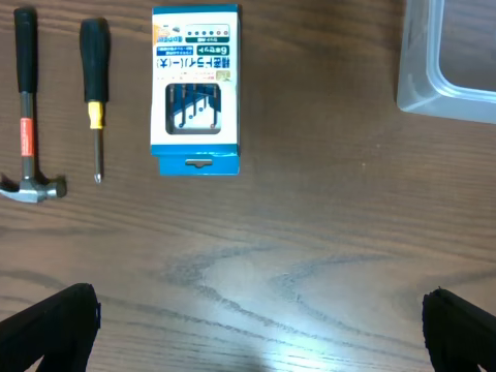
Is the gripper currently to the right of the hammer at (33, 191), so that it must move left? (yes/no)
yes

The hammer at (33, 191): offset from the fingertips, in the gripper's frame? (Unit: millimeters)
The gripper should go 210mm left, 67mm down and 202mm forward.

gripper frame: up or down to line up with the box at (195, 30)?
In the end effector's frame, the vertical direction toward the box at (195, 30) is up.

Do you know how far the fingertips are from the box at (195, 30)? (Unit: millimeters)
About 265mm from the box at (195, 30).

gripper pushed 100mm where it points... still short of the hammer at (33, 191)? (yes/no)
yes

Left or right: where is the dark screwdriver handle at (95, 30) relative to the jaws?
Left!

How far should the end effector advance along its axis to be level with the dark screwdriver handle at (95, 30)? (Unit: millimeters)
Something like 267mm.

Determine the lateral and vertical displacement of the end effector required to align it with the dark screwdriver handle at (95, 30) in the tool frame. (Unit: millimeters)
Shift 153mm left and 66mm up.

